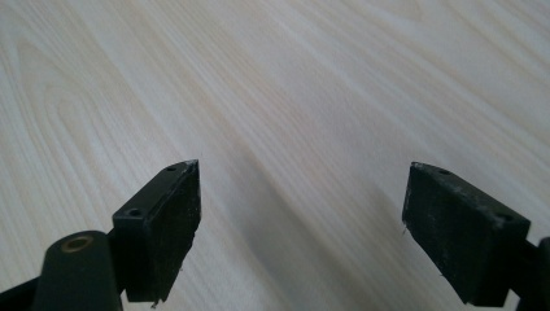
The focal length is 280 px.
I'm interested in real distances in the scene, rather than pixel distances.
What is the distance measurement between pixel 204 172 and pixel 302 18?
93mm

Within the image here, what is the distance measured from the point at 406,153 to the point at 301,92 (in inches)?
2.18

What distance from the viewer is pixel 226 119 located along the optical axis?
0.452 ft

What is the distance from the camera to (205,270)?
12.4cm

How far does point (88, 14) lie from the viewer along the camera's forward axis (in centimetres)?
16.5

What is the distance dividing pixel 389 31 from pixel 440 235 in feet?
0.34

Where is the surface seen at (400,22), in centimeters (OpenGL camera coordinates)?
(6.2, 6.5, -13.7)

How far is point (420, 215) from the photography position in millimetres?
86

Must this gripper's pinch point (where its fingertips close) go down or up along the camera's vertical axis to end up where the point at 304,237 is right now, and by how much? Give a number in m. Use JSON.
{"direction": "down", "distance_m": 0.029}

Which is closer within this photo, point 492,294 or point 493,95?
point 492,294

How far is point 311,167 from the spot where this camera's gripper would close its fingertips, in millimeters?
17

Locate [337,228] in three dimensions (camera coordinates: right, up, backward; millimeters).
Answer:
(27, -31, -120)

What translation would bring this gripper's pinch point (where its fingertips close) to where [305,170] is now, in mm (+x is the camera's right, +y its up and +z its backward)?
(5, 0, -15)

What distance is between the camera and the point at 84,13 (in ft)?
0.54

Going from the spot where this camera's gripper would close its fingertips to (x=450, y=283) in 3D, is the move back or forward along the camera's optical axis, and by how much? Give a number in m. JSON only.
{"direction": "back", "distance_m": 0.038}

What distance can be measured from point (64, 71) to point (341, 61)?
153 mm

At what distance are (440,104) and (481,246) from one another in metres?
0.08

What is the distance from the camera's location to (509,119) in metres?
0.12

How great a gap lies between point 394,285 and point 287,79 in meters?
0.10

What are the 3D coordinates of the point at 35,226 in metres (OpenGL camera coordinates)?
(-0.118, -0.035, -0.139)

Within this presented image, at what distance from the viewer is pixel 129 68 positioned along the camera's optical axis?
0.500 feet

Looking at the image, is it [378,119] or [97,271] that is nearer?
[97,271]

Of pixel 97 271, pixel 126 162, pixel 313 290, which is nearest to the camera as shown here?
pixel 97 271

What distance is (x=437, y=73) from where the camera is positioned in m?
0.13

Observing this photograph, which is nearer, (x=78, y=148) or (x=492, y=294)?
(x=492, y=294)

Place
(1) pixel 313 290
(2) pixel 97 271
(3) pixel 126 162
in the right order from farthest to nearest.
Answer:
1. (3) pixel 126 162
2. (1) pixel 313 290
3. (2) pixel 97 271

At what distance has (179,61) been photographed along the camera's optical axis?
0.489 ft
